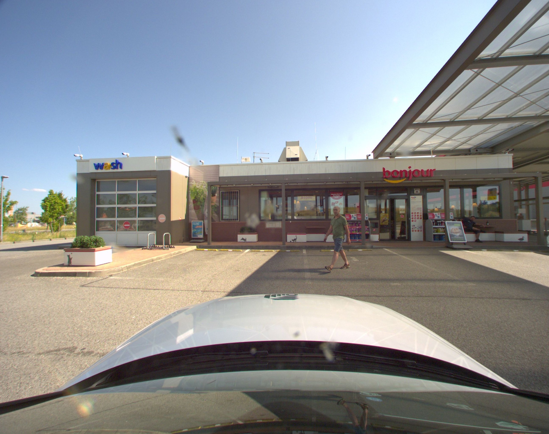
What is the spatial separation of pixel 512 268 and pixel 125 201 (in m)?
18.5

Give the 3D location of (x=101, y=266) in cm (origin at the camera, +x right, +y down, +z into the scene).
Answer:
(-499, 140, 579)

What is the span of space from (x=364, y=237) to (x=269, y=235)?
489 centimetres

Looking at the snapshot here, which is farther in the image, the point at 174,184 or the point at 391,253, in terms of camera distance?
the point at 174,184

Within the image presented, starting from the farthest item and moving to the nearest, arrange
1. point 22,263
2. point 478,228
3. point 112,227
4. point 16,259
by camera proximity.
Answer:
1. point 112,227
2. point 478,228
3. point 16,259
4. point 22,263

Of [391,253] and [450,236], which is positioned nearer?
[391,253]

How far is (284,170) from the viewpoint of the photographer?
11515 millimetres

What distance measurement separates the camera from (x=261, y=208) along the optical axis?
460 inches

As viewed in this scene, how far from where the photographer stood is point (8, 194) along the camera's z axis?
18650 mm

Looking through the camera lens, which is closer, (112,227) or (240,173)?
(240,173)

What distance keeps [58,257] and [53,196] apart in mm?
24704

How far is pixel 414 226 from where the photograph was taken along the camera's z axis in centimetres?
1079

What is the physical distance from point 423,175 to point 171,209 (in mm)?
11964

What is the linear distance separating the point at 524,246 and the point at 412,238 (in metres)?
3.96

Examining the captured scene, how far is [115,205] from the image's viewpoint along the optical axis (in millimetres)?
12796

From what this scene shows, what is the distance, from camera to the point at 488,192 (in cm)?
1491

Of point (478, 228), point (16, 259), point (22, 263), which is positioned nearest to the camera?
point (22, 263)

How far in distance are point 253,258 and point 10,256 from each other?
10.0m

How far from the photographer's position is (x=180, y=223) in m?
11.0

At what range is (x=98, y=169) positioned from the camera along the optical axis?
1050 centimetres

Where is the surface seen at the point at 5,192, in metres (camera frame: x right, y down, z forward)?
(-24.84, -2.11, 18.72)

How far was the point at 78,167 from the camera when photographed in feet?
35.0

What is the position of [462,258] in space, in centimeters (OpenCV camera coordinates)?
(606, 140, 675)
